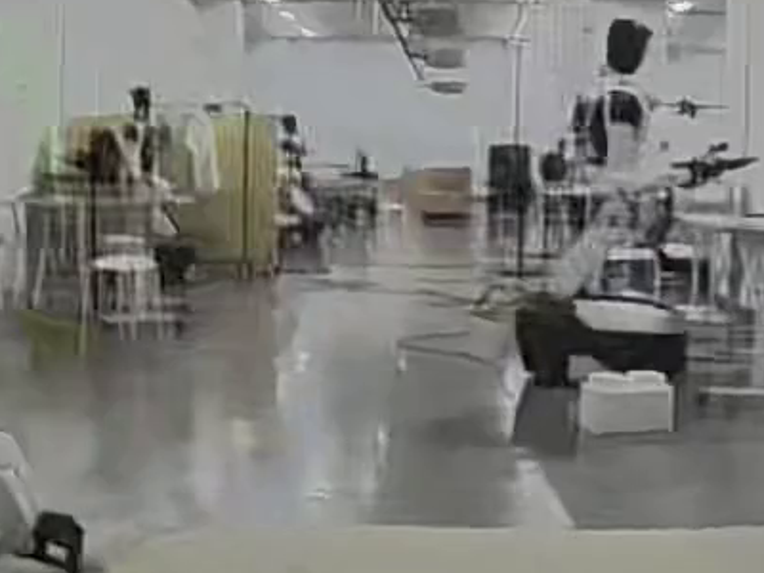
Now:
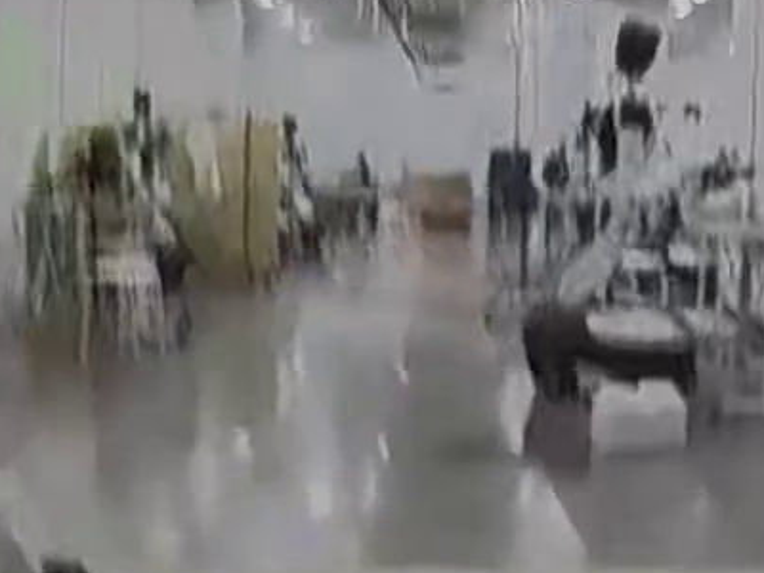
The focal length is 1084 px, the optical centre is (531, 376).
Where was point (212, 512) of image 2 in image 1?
[212, 497]
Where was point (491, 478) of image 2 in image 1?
[484, 462]
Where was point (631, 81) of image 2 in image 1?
[620, 76]
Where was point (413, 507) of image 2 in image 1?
[408, 491]
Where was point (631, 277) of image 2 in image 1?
[622, 268]
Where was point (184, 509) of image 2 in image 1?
[184, 493]
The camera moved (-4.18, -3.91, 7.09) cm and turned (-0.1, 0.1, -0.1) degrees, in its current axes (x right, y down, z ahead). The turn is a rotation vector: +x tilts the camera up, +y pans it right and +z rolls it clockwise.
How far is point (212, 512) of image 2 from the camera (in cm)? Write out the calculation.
Same point in image 1: (212, 497)
Lens distortion: too large to triangulate
Depth by eye ~ 300.9 cm
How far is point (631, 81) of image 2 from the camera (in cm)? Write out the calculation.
Same point in image 1: (620, 76)
Lens distortion: too large to triangulate
Depth by eye ~ 428.6 cm
